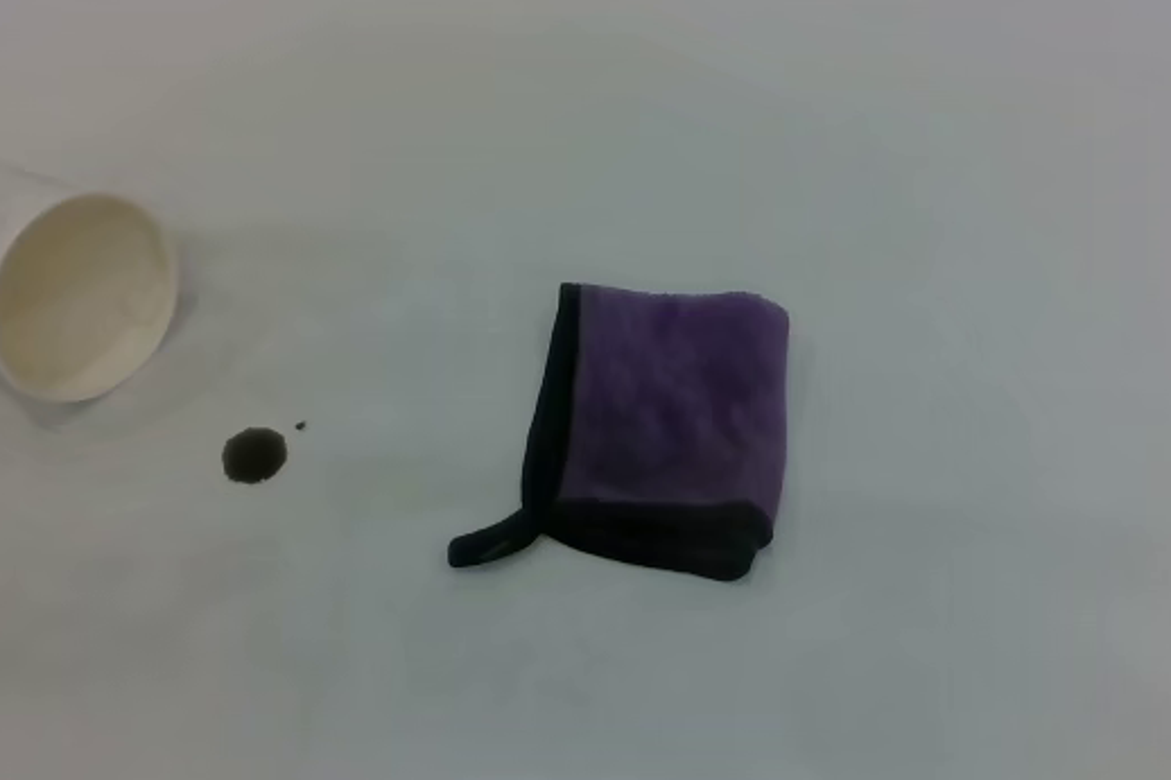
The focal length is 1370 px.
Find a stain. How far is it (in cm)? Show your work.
Position in the image: (252, 455)
Edge pixels: (222, 456), (285, 456)
Apparent span = 285 - 222 = 63 px
Physical span ≈ 2.6 cm
Depth = focal length × physical span / apparent span = 1370 × 2.6 / 63 = 56.5 cm
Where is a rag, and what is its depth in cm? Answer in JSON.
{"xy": [663, 423], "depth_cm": 55.2}
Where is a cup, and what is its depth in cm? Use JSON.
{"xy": [53, 288], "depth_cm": 57.8}
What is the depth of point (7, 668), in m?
0.527
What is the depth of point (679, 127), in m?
0.662
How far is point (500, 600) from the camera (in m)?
0.535
